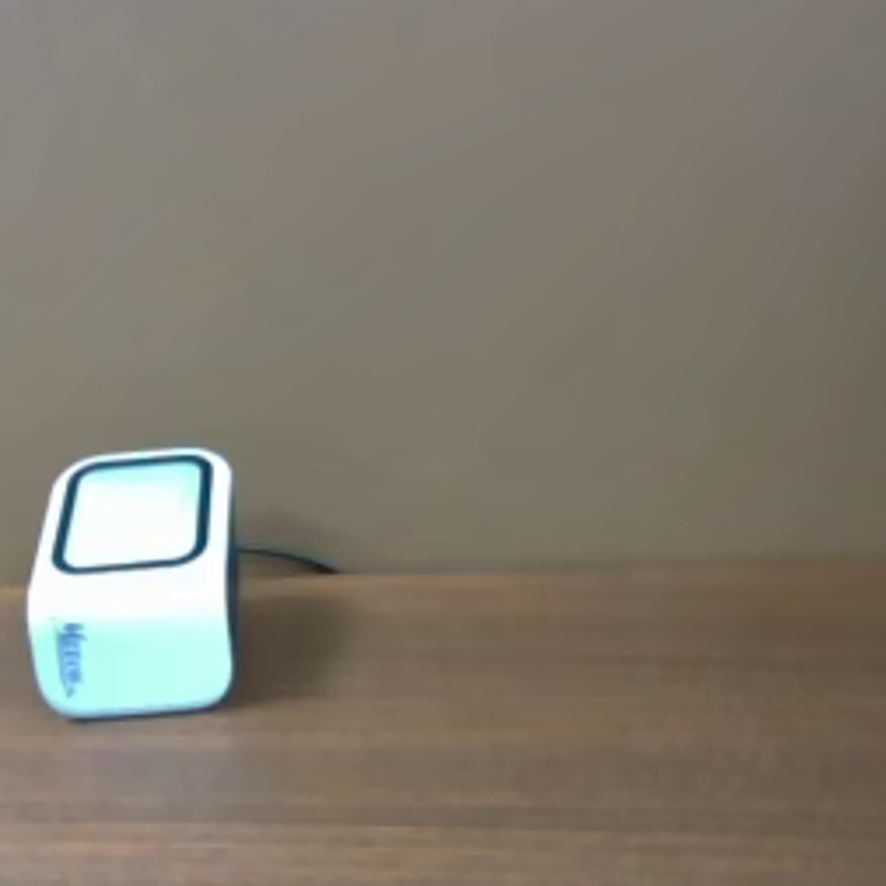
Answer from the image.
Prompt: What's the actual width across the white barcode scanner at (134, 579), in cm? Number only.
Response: 9.4

